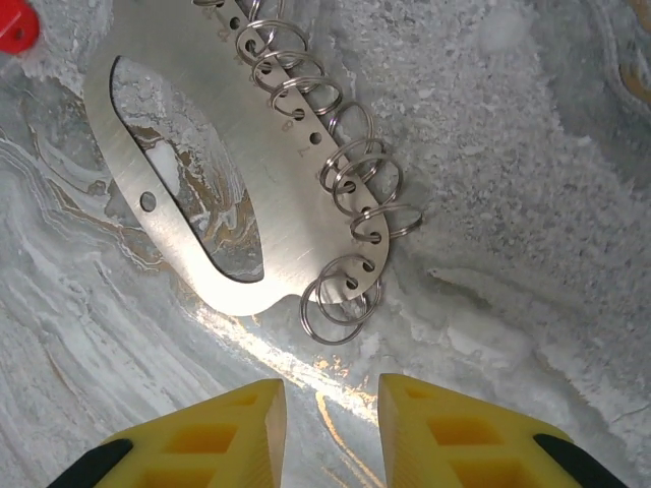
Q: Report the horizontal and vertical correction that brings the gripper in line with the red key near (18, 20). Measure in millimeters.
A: 129 left, 86 up
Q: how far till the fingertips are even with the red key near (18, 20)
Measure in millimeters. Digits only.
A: 120
